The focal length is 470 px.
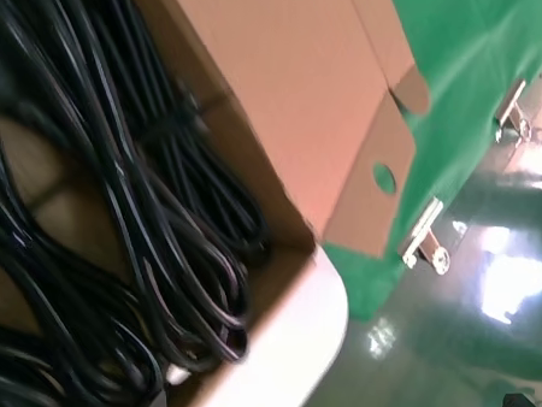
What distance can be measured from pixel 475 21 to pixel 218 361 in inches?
16.64

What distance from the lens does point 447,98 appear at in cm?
45.0

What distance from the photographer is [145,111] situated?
0.227 meters

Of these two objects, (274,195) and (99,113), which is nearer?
(99,113)

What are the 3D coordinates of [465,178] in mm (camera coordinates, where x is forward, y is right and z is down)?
(486, 206, -26)

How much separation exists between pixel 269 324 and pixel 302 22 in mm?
183

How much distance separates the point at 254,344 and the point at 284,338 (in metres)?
0.067

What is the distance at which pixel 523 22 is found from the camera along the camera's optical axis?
20.79 inches

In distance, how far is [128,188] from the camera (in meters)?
0.191

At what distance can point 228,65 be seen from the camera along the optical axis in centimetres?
23.3

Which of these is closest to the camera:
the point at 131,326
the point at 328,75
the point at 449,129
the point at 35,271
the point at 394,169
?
the point at 35,271

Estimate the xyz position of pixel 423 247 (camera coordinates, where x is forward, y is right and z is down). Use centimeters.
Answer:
(45.6, 15.0, 4.3)

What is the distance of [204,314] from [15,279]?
0.080m

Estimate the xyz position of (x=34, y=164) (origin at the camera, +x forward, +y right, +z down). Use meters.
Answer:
(0.225, -0.109, -0.018)

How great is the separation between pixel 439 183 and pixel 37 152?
14.03 inches

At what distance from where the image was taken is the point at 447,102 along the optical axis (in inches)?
17.77

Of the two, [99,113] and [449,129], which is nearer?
[99,113]

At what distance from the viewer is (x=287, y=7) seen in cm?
28.1

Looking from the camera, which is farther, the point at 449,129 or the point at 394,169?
the point at 449,129

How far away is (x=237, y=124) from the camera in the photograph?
240 mm

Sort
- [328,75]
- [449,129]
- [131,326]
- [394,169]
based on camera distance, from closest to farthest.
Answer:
1. [131,326]
2. [328,75]
3. [394,169]
4. [449,129]

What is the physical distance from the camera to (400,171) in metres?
0.360

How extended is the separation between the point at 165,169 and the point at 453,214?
134.9 centimetres
